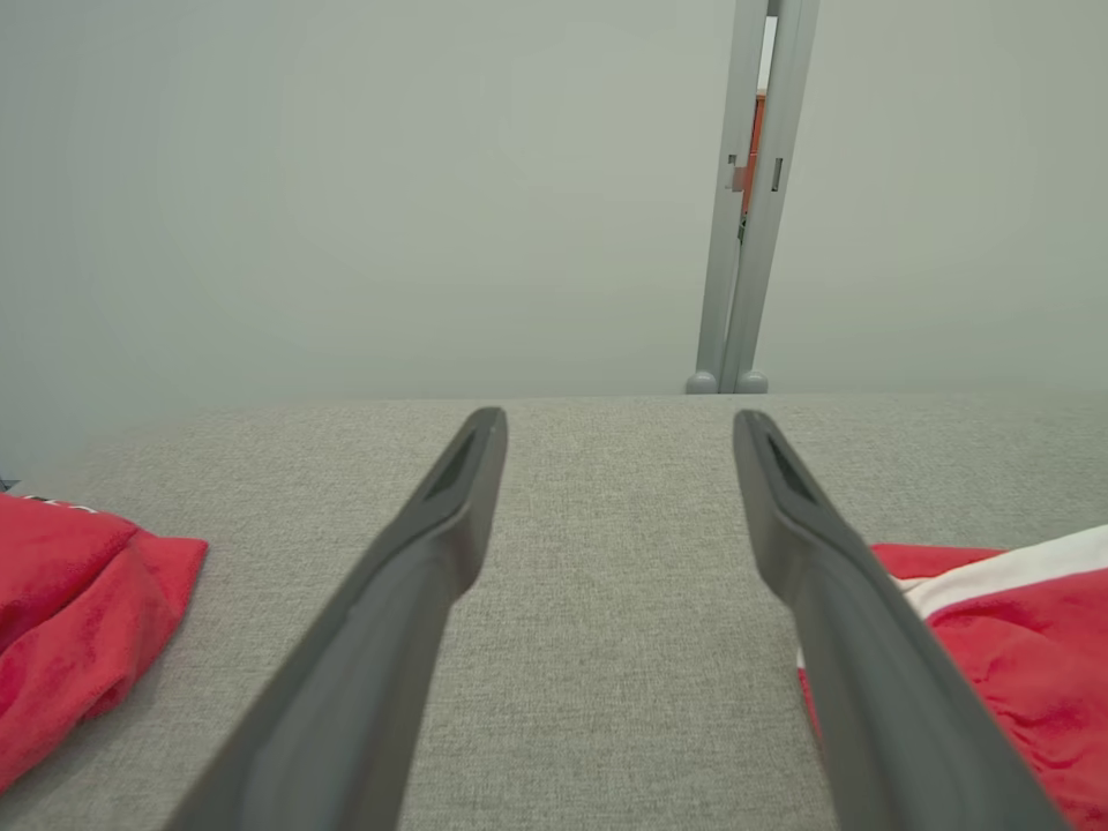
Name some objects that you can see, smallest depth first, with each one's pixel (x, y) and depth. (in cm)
grey metal frame: [743, 87]; 56.7 cm
grey metal frame: [784, 140]; 59.3 cm

